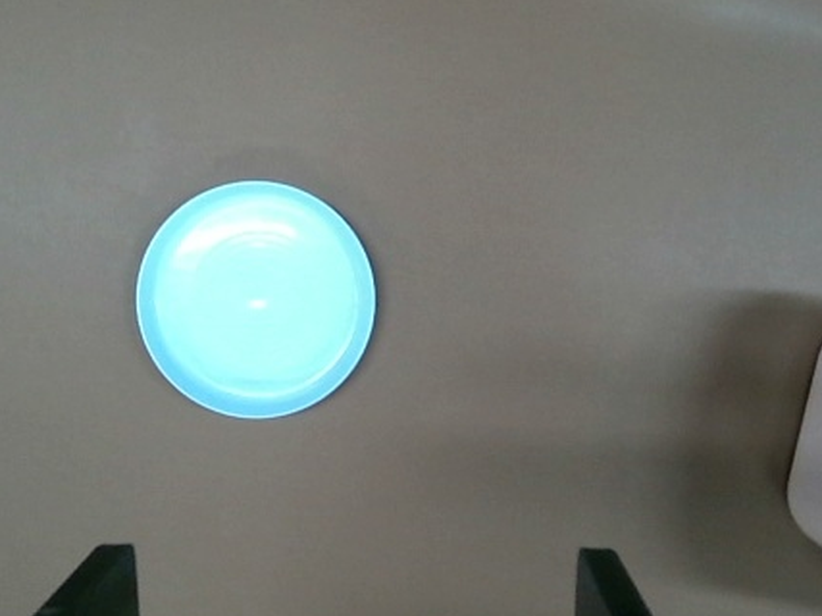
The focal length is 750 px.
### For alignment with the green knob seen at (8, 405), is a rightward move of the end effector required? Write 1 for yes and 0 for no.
No green knob in view

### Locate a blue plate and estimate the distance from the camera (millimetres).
(258, 299), 592 millimeters

